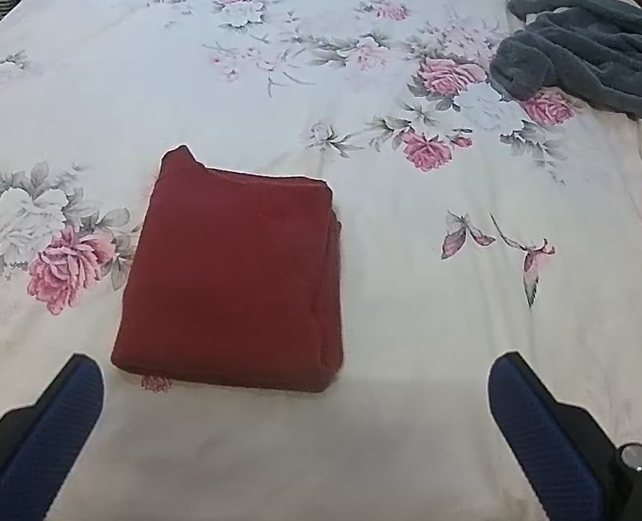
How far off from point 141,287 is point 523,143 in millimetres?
671

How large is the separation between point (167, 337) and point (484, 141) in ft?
1.986

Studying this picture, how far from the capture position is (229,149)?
2.378 ft

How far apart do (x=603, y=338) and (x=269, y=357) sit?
17.71 inches

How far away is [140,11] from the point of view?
3.267 ft

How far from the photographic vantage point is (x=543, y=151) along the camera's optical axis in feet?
2.501

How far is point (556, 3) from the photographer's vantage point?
1.001 m

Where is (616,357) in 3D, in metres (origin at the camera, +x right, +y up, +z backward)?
(0.406, -0.137, -0.547)

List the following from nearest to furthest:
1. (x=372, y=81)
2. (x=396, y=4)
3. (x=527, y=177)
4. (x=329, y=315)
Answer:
(x=329, y=315) < (x=527, y=177) < (x=372, y=81) < (x=396, y=4)

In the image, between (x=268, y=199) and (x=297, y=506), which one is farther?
(x=268, y=199)

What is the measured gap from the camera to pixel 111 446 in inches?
17.10

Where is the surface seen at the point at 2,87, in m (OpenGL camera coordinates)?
(-0.662, 0.354, -0.772)

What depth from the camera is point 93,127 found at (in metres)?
0.721

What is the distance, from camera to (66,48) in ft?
2.879

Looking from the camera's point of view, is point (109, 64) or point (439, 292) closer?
point (439, 292)

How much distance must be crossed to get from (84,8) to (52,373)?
99.5 cm

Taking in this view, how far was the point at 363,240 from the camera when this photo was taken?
0.624 metres

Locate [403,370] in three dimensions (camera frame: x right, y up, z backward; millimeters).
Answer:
(93, -125, -519)

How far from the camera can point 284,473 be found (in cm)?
44.6

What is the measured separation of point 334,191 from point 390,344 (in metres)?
0.251

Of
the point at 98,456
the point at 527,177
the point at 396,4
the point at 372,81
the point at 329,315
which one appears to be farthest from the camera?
the point at 396,4

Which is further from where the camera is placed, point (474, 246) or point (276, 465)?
point (474, 246)

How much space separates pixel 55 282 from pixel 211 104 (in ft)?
1.428
